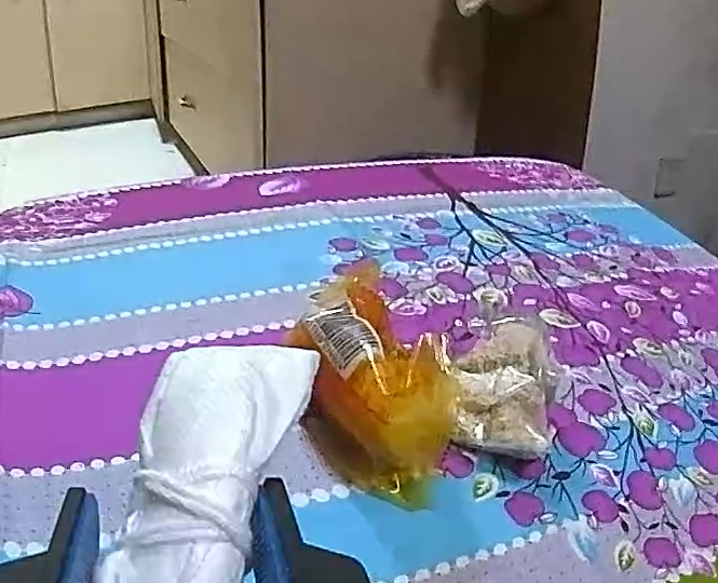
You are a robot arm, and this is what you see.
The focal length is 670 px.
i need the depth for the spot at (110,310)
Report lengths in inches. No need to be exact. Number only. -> 14
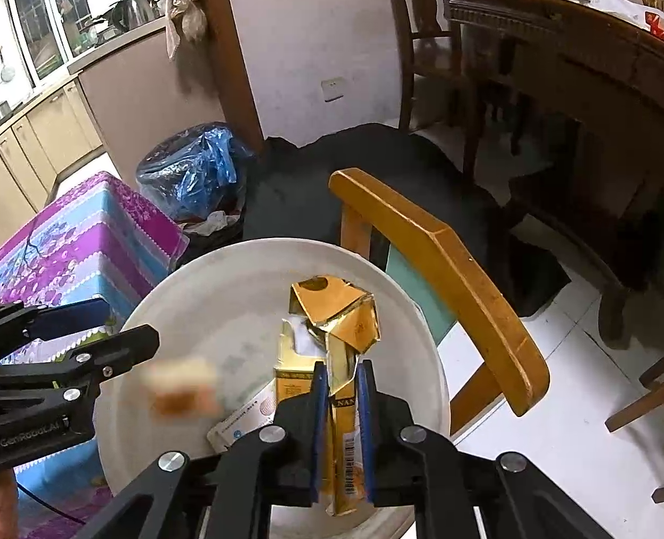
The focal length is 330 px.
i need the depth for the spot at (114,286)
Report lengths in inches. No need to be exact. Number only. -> 13
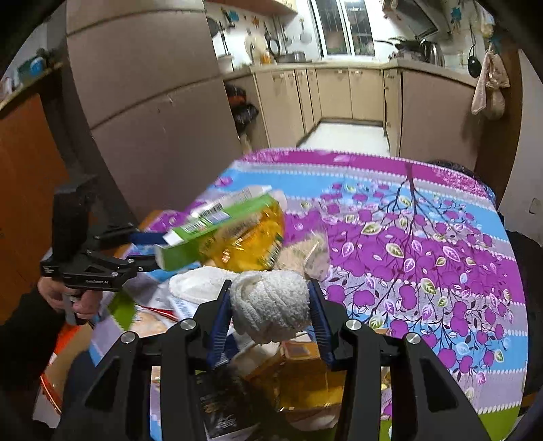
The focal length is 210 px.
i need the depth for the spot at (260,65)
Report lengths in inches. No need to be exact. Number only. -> 39
